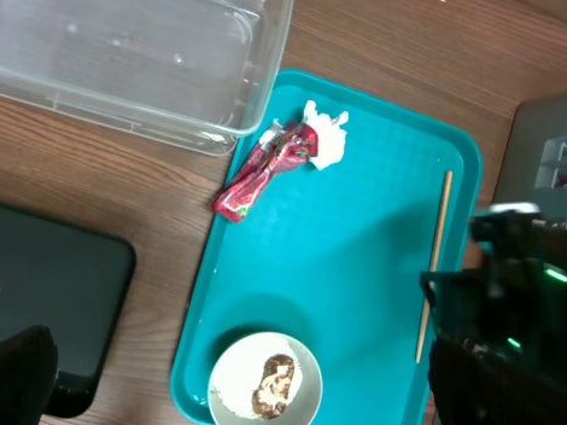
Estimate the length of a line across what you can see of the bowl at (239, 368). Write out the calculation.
Real size ≈ 12.1 cm
Edges: (210, 378), (321, 378)
Apparent size = 321 − 210 = 111 px
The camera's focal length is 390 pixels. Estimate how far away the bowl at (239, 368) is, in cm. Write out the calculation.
Depth = focal length × real size / apparent size = 390 × 12.1 / 111 = 42.5 cm
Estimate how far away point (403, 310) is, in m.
0.481
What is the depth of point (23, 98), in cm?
41.9
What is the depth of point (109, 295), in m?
0.426
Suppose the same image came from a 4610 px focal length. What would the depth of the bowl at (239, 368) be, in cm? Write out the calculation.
Depth = focal length × real size / apparent size = 4610 × 12.1 / 111 = 502.5 cm
